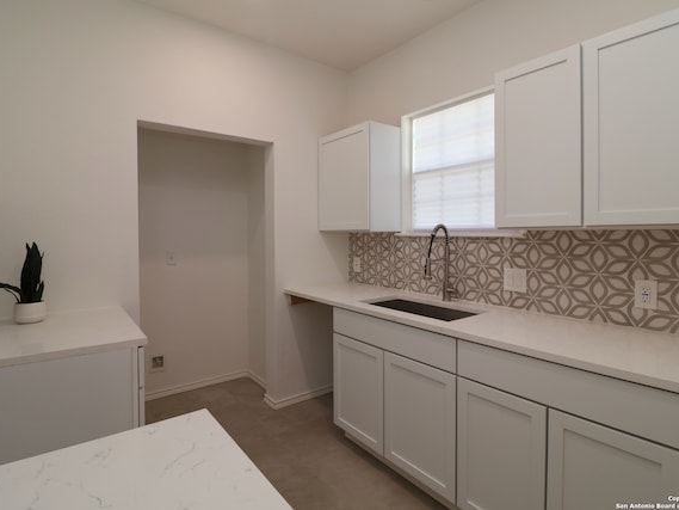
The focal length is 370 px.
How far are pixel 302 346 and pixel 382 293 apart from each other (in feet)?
2.79

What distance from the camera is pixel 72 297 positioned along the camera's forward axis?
2.05 m

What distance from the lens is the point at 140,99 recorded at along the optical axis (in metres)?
2.25

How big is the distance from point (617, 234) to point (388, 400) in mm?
1356

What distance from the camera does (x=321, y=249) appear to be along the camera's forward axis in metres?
3.12

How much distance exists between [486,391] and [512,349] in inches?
9.2

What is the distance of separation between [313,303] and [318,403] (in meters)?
0.79

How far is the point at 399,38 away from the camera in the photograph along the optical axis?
106 inches

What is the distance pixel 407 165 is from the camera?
2.74m

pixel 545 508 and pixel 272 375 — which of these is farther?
pixel 272 375

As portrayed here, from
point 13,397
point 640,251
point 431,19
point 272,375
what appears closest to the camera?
point 13,397

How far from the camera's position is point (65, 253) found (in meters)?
2.04

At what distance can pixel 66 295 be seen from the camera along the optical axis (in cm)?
204

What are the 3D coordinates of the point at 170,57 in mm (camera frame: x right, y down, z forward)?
(-1071, -1244, 2353)

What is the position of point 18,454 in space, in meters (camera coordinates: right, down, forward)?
(-1.16, 0.72, 1.34)

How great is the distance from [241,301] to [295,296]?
2.74ft

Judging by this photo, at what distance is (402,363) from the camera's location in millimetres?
1915

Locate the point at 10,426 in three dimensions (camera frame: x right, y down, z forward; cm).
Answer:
(-118, 62, 133)

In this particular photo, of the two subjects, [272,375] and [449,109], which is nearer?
[449,109]

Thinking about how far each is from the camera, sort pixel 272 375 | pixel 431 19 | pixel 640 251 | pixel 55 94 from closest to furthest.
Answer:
pixel 640 251 < pixel 55 94 < pixel 431 19 < pixel 272 375

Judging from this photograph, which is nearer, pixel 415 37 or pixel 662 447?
pixel 662 447

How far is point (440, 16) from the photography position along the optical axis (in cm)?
240

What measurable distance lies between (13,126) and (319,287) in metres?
2.05
